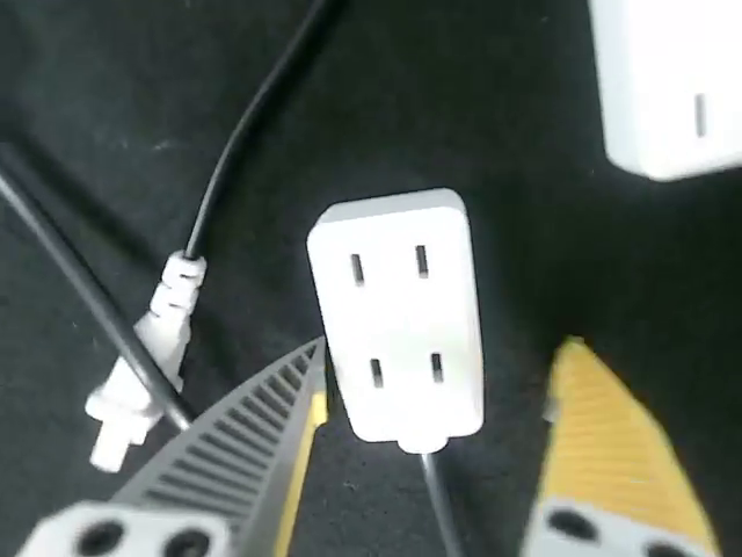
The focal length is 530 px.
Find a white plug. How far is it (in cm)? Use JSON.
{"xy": [392, 261], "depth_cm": 9.8}
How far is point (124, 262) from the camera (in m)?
0.124
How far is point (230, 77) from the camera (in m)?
0.107
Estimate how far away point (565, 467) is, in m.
0.085
